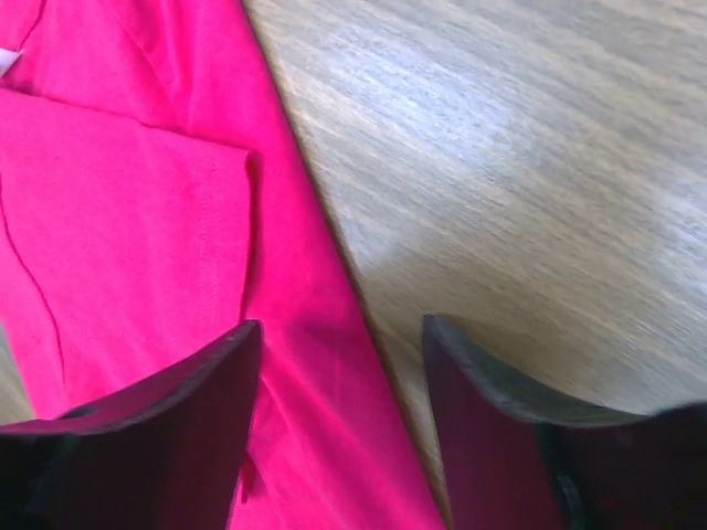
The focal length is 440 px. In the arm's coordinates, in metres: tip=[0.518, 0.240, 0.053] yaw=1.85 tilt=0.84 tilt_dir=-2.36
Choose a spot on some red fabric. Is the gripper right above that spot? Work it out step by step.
Red fabric: at (162, 220)
Where the gripper would land: (354, 317)
Gap right in the picture ≈ -0.086 m
Gap up in the picture ≈ 0.034 m
Picture right, in the arm's axes = (cos(yaw), sin(yaw)) = (cos(1.85), sin(1.85)) = (-0.276, 0.961)
Picture up, in the arm's axes = (-sin(yaw), cos(yaw)) = (-0.961, -0.276)
Move = gap right × picture right + gap up × picture up = -0.086 × (-0.276, 0.961) + 0.034 × (-0.961, -0.276) = (-0.009, -0.092) m
New position = tip + move = (0.518, 0.240) + (-0.009, -0.092) = (0.509, 0.148) m
Length of the move = √((-0.009)² + (-0.092)²) = 0.092 m
Lined up (within 0.02 m)? 0.092 ≥ 0.02, so no
